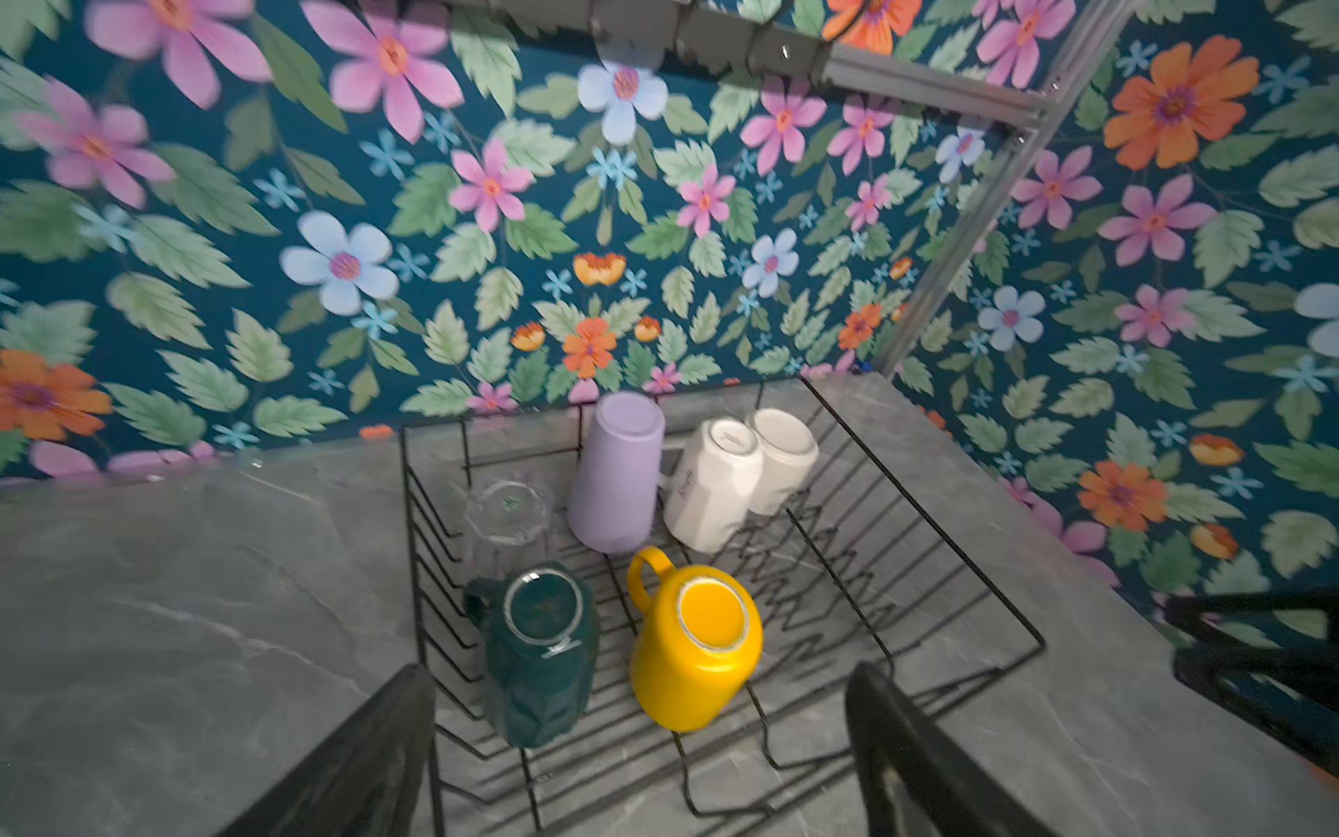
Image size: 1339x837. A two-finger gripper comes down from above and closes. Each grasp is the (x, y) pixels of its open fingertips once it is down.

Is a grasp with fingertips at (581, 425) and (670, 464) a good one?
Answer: Yes

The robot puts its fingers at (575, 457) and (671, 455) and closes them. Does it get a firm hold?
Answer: Yes

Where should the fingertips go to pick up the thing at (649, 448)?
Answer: [[575, 437], [669, 462]]

